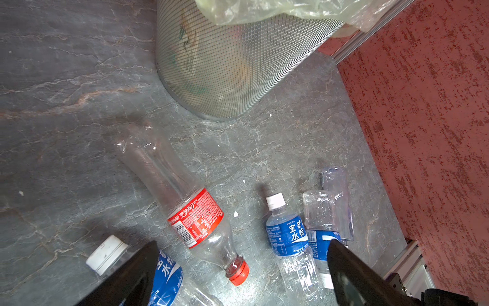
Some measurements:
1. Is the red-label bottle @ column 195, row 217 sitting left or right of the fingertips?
left
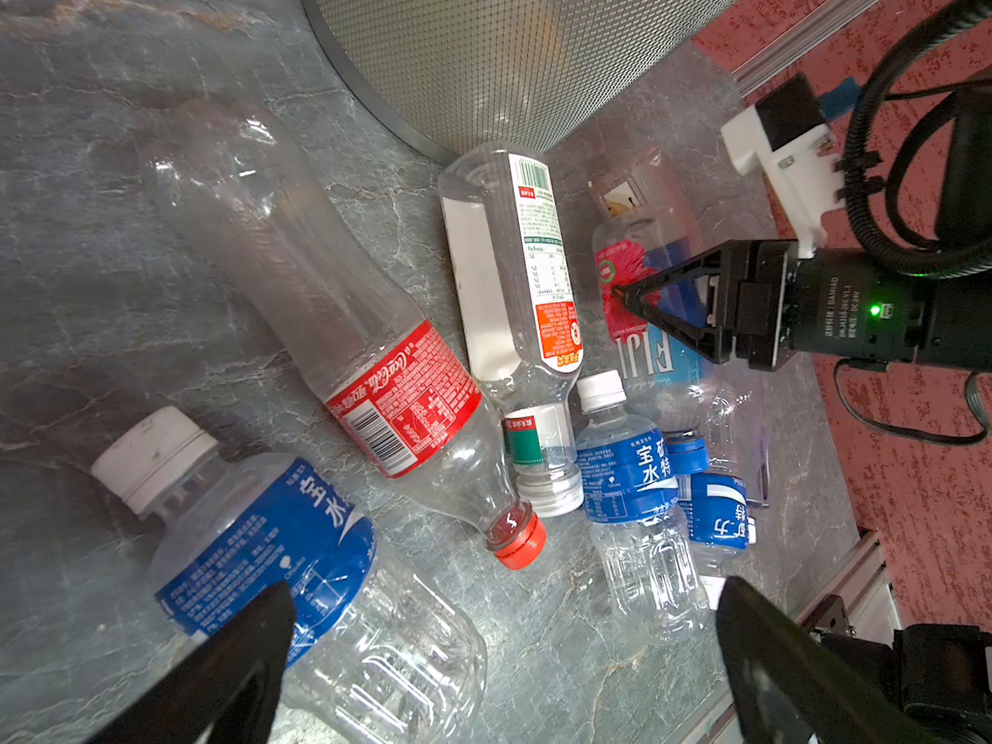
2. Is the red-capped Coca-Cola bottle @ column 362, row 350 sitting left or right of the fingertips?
left
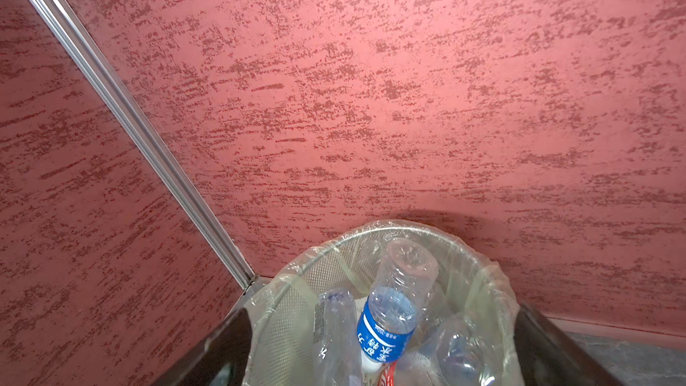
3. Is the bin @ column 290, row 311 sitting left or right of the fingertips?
left
